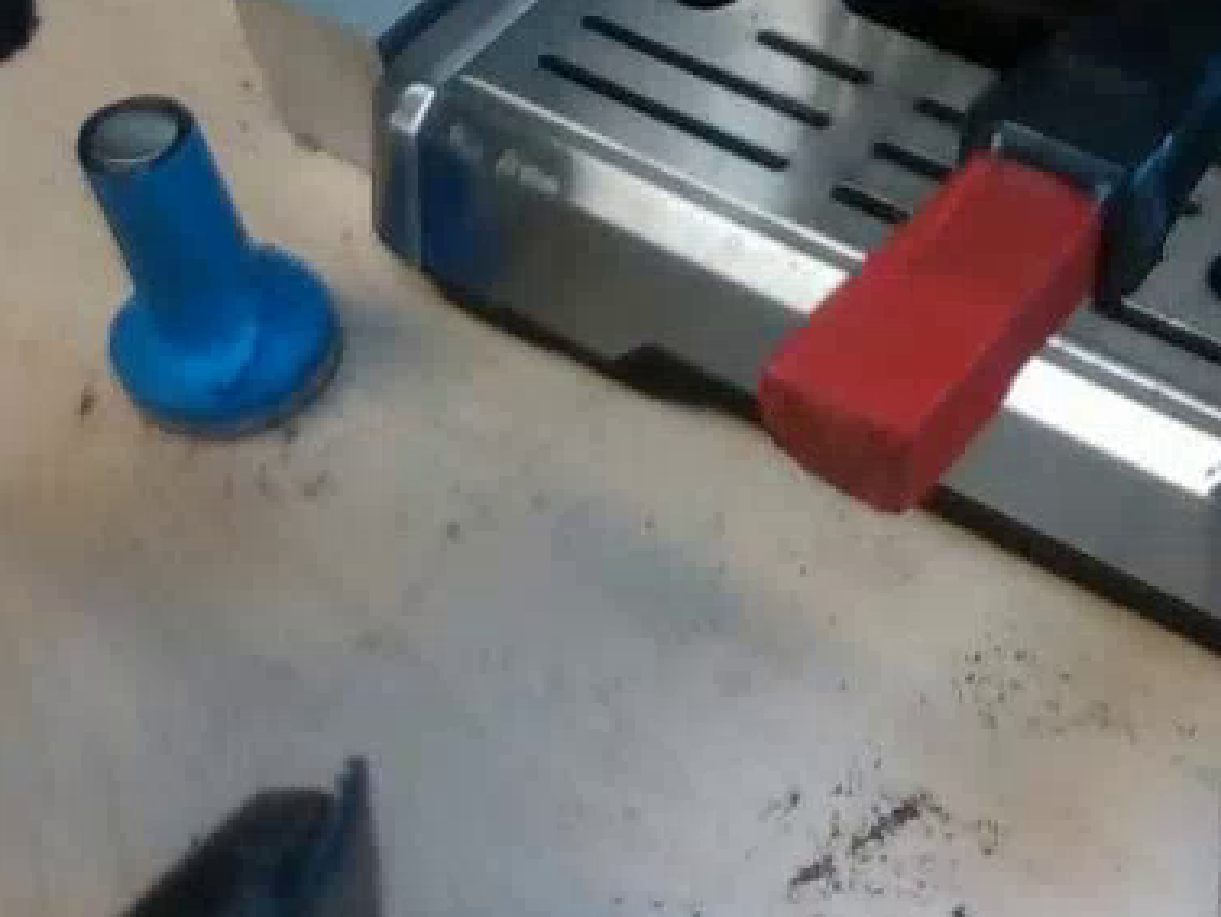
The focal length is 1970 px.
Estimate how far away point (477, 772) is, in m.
0.392
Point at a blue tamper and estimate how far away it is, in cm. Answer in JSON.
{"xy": [221, 332], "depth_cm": 44.0}
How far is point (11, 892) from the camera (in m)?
0.384
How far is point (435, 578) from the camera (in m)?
0.423
